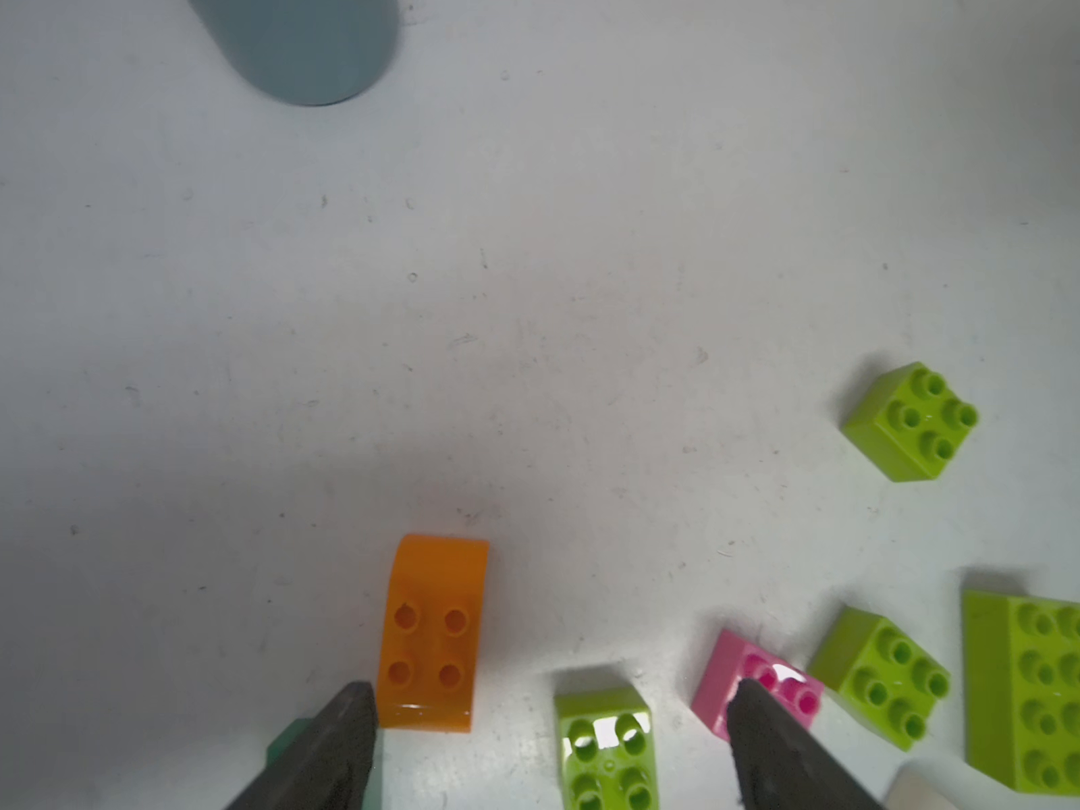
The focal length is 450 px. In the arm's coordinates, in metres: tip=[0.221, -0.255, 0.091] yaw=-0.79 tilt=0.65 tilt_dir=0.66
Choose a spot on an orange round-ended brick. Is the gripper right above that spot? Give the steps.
Orange round-ended brick: at (435, 632)
Where the gripper would land: (510, 616)
Offset right in the picture ≈ -0.025 m
Offset up in the picture ≈ -0.001 m
Picture right, in the arm's axes = (cos(yaw), sin(yaw)) = (cos(-0.79), sin(-0.79)) = (0.704, -0.710)
Picture up, in the arm's axes = (-sin(yaw), cos(yaw)) = (0.710, 0.704)
Move = offset right × picture right + offset up × picture up = -0.025 × (0.704, -0.710) + (-0.001) × (0.710, 0.704) = (-0.018, 0.017) m
Goal = tip + move = (0.221, -0.255) + (-0.018, 0.017) = (0.203, -0.238) m
Length of the move = √((-0.018)² + 0.017²) = 0.025 m
Lined up (within 0.02 m)? 0.025 ≥ 0.02, so no
